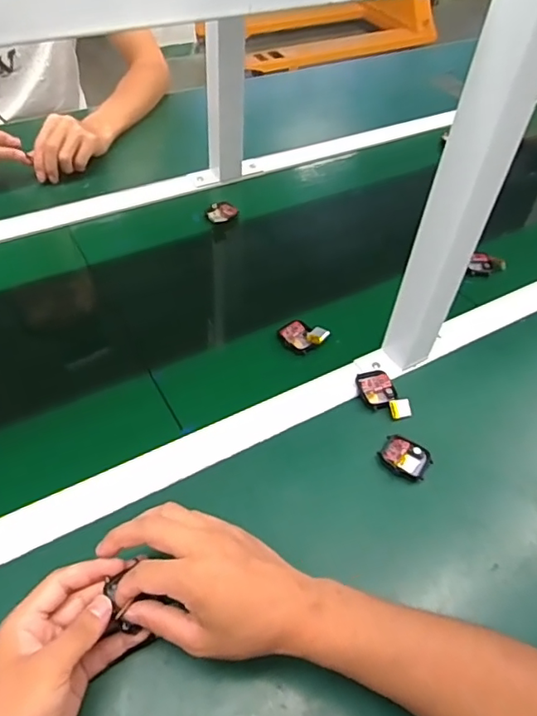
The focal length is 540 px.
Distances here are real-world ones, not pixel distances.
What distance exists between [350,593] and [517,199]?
1.676m

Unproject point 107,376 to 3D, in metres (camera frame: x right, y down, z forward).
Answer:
(-0.394, 0.046, 1.317)

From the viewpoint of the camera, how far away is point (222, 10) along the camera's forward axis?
0.282 meters

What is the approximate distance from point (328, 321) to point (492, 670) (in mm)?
389

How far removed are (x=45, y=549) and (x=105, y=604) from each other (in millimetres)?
106

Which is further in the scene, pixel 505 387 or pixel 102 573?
pixel 505 387

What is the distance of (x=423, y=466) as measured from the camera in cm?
51.2

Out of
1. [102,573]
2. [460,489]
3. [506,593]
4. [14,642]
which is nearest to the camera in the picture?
[14,642]

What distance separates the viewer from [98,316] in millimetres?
1268

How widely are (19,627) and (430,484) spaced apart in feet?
1.163

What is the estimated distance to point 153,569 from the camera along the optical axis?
35.6 centimetres

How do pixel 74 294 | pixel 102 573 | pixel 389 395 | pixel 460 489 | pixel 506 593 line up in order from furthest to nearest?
pixel 74 294 > pixel 389 395 > pixel 460 489 > pixel 506 593 > pixel 102 573

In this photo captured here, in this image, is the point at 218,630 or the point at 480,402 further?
the point at 480,402

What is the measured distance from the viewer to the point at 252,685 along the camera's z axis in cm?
39.4

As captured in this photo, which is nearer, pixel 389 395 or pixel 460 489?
pixel 460 489

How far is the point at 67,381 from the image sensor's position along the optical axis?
1.268 m

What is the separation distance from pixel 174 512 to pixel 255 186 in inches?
24.90

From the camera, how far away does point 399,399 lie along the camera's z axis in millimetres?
554

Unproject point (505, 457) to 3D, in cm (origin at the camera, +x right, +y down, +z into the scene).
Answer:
(23.3, 9.7, 52.8)

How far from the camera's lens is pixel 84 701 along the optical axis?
0.383m

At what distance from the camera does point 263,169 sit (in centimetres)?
85.3

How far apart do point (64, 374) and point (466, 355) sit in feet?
3.155

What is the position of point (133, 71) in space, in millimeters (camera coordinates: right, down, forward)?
(-229, -485, 912)
